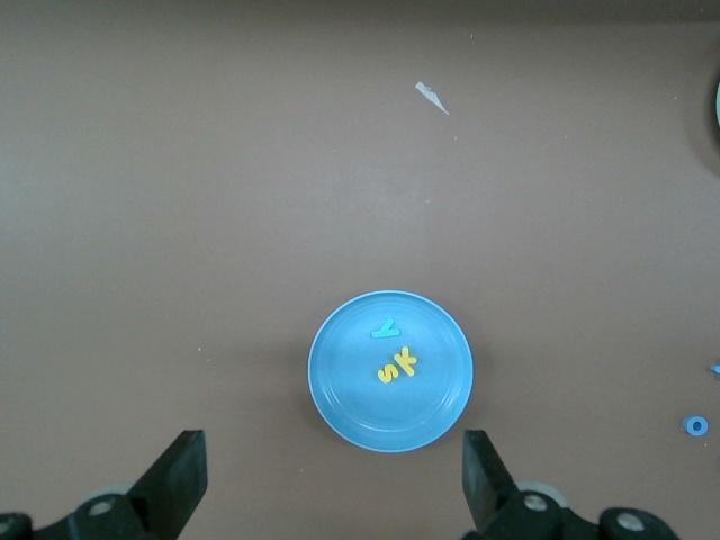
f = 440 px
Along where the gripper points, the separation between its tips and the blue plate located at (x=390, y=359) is 37 centimeters.
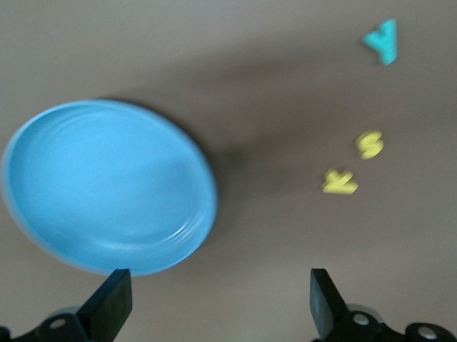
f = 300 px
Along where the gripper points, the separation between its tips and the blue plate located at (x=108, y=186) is 15 centimeters.
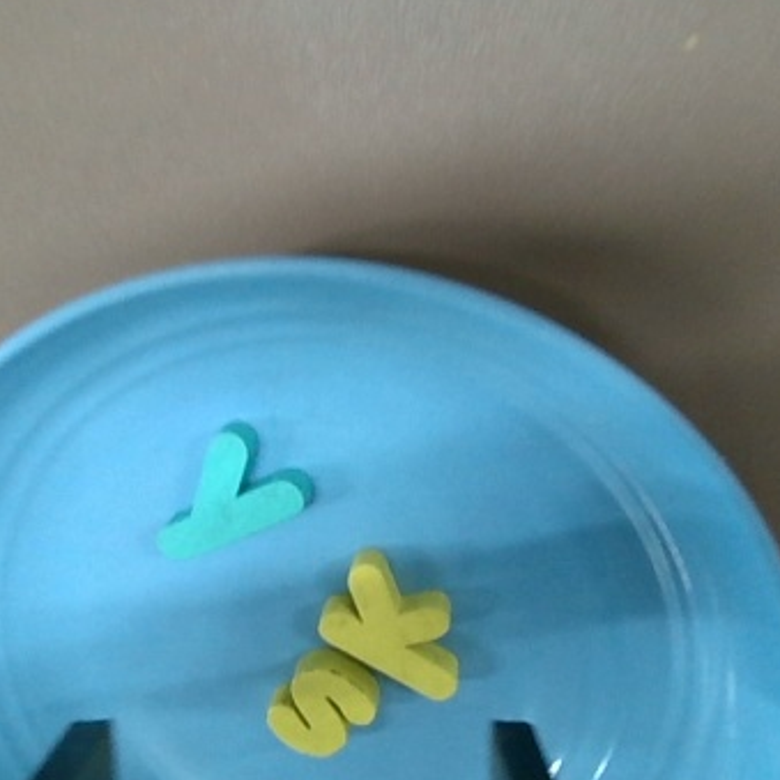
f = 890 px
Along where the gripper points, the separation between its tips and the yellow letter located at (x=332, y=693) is 3 centimeters.
